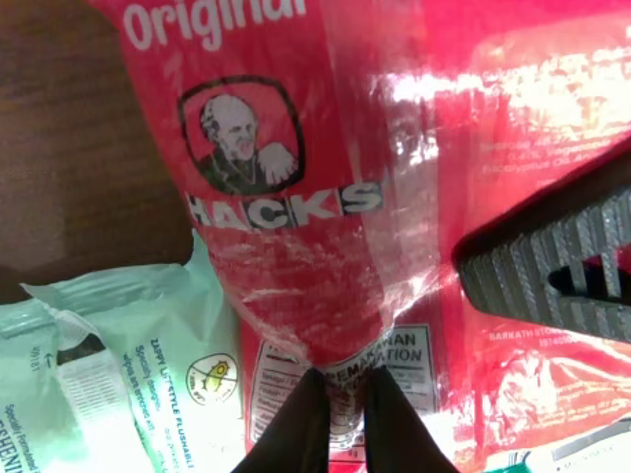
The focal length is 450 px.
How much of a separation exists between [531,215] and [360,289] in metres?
0.031

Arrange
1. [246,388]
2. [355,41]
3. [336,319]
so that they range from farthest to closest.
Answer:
[246,388]
[336,319]
[355,41]

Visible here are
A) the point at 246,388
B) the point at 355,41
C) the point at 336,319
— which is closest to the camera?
the point at 355,41

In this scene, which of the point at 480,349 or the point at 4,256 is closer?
the point at 480,349

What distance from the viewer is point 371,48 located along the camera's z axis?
6.1cm

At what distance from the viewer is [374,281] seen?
0.080 m

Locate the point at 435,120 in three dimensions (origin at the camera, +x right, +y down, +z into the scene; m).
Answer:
(0.019, -0.018, 0.068)

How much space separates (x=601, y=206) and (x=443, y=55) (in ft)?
0.100

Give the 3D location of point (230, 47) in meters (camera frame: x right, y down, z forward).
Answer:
(-0.011, -0.026, 0.061)

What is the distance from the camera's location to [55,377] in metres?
0.092

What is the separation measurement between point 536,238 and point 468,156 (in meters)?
0.017

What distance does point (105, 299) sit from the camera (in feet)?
0.325

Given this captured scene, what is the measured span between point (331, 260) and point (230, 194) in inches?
0.80

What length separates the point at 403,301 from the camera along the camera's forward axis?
0.279 feet

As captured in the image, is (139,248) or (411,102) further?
(139,248)

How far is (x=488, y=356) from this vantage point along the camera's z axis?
92mm

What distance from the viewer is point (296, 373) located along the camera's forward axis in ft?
0.302

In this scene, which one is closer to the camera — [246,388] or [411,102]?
[411,102]

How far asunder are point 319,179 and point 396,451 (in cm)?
4.0

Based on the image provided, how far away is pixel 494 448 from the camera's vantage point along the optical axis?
0.101 m

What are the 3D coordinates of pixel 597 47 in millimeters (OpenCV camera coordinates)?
(39, -26, 59)

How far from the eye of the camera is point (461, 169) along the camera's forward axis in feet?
0.239

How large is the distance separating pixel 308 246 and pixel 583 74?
4.8 centimetres
